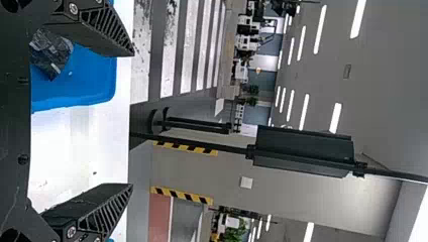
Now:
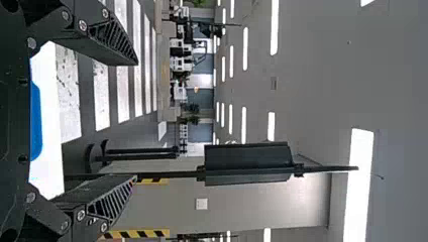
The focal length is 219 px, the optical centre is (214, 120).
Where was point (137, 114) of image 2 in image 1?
[198, 88]
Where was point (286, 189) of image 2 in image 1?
[341, 186]
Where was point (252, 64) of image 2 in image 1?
[325, 47]
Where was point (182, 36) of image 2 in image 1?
[251, 13]
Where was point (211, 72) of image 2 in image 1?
[277, 53]
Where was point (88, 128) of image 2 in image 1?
[154, 94]
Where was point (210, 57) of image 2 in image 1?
[278, 38]
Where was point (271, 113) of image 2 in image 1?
[337, 104]
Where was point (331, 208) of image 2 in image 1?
[393, 220]
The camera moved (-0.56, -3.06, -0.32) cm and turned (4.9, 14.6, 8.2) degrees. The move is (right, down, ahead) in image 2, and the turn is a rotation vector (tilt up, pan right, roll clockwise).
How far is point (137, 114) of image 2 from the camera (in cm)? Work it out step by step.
Same point in image 1: (198, 88)
Lens distortion: small
With the camera's turn undone = (198, 88) rotated by (-4.9, -14.6, -8.2) degrees = (137, 113)
Disparity in y = 113 − 114 = -1 px, too small to triangulate
Depth by eye ≈ 415.2 cm
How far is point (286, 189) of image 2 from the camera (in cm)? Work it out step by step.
Same point in image 1: (341, 186)
Lens distortion: small
With the camera's turn undone = (341, 186) rotated by (-4.9, -14.6, -8.2) degrees = (285, 185)
Disparity in y = 185 − 189 = -4 px, too small to triangulate
Depth by eye ≈ 251.7 cm
